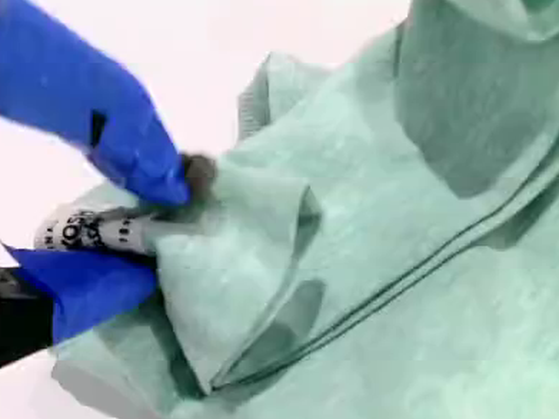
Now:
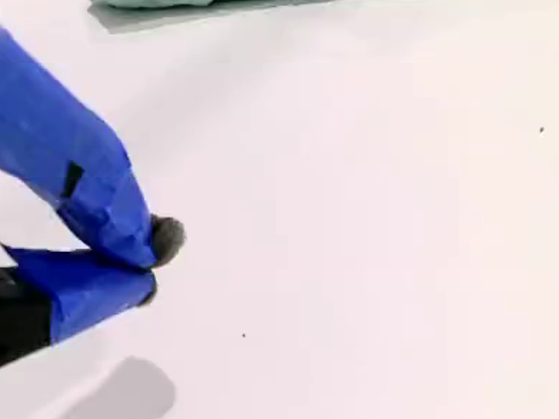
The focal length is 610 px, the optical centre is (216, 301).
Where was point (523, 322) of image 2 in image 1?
out of view
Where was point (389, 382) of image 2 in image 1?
out of view
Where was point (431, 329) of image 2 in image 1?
out of view
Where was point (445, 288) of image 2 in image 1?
out of view
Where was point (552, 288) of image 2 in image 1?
out of view
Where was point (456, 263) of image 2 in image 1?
out of view
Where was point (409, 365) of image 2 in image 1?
out of view
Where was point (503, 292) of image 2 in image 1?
out of view
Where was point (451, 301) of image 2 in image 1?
out of view
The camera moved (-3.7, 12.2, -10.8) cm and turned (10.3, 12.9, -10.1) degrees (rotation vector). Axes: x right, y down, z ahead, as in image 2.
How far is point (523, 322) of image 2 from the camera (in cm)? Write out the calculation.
Same point in image 1: out of view, so can't triangulate
Estimated depth ≈ 13.6 cm
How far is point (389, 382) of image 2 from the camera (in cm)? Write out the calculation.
Same point in image 1: out of view, so can't triangulate
Estimated depth ≈ 13.1 cm
